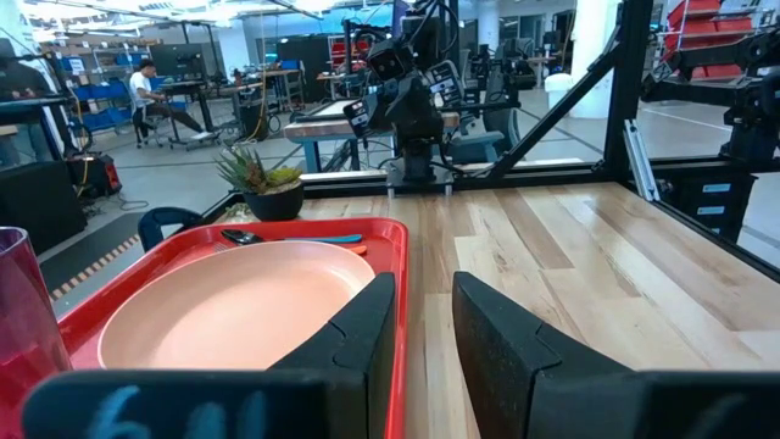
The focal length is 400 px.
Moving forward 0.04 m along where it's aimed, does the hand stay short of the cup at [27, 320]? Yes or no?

Yes.

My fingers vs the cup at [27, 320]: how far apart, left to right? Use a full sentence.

Seen from the wrist camera, the cup at [27, 320] is offset from the fingertips by 0.224 m to the left.

